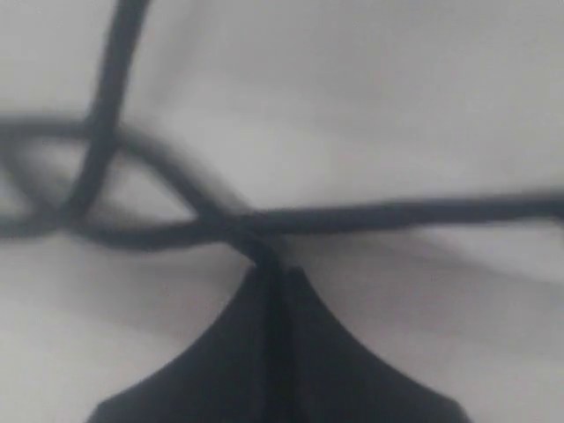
Which is closest to the camera between pixel [15, 158] and pixel [561, 109]?
1. pixel [561, 109]
2. pixel [15, 158]
=> 1
Which one is more distant from the lens: pixel [85, 396] or pixel [288, 135]?
1. pixel [85, 396]
2. pixel [288, 135]
=> 1
Camera distance of pixel [377, 98]?
1. 6.5 centimeters
2. 11.2 centimeters
=> 2
What distance separates pixel [55, 234] from the camera?
1. 13.2 centimeters
2. 8.8 centimeters
3. 3.9 centimeters
4. 5.8 centimeters
=> 1
Pixel [82, 188]: less than 16 centimeters from camera?
1. Yes
2. No
=> 1
